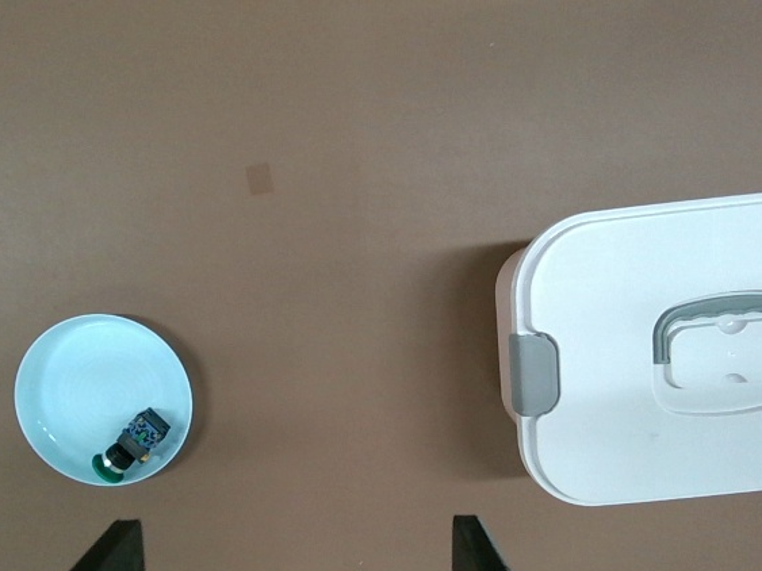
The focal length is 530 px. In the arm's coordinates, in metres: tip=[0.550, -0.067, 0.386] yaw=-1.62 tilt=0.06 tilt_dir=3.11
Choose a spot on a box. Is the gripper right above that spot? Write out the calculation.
Box: at (642, 367)
Going straight down, the gripper lands at: (324, 332)
Error right in the image ≈ 0.248 m
Error up in the image ≈ -0.008 m
Image right, in the arm's axes = (cos(yaw), sin(yaw)) = (cos(-1.62), sin(-1.62)) = (-0.049, -0.999)
Image up, in the arm's axes = (-sin(yaw), cos(yaw)) = (0.999, -0.049)
Move = error right × image right + error up × image up = 0.248 × (-0.049, -0.999) + (-0.008) × (0.999, -0.049) = (-0.020, -0.247) m
Target = tip + move = (0.550, -0.067) + (-0.020, -0.247) = (0.530, -0.314) m
Length of the move = √((-0.020)² + (-0.247)²) = 0.248 m
Lined up (within 0.02 m)? 0.248 ≥ 0.02, so no
